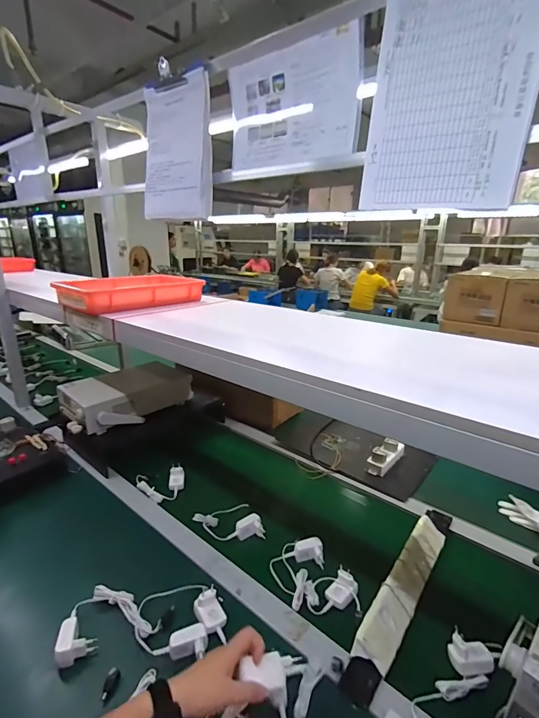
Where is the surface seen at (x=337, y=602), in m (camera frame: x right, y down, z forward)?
(0.126, 0.454, 0.688)

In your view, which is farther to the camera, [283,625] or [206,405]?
[206,405]

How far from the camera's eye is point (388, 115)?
56.0 cm

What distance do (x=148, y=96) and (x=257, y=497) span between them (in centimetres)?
122.8

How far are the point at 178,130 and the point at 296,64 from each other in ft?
0.988

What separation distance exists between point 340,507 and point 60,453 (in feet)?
2.987

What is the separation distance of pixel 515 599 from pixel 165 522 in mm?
820

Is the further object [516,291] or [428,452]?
[516,291]

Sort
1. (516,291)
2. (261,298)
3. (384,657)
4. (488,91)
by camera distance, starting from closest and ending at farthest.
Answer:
(488,91)
(384,657)
(516,291)
(261,298)

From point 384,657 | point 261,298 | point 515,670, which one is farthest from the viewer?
point 261,298

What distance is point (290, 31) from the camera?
0.661 metres

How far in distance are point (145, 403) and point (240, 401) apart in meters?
0.365

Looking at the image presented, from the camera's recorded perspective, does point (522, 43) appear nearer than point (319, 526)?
Yes

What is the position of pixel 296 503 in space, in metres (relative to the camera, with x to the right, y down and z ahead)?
(0.096, 0.514, 1.309)

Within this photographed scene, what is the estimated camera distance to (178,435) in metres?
1.239

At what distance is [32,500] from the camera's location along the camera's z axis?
37.58 inches

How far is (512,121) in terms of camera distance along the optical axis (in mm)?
478

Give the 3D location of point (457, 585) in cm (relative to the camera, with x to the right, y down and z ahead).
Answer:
(38.9, 46.9, 76.6)

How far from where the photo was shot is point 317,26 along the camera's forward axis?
0.632 meters

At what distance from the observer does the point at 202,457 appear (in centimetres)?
127.9

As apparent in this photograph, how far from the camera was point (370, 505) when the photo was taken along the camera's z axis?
1262 millimetres

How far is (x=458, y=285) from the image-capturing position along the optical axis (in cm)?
212.0

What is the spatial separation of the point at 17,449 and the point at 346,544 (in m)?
1.061
